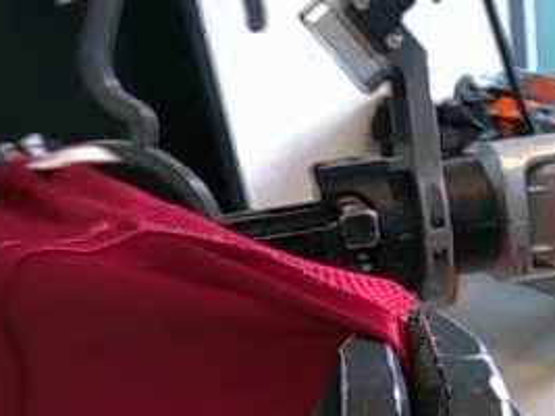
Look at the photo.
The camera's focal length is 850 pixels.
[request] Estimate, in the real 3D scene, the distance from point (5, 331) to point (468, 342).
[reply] about 8.6 centimeters
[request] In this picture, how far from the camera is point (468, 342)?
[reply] about 9.0 centimeters
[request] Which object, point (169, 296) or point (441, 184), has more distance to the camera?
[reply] point (441, 184)
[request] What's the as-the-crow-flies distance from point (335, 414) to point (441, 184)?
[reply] about 26.0 centimeters
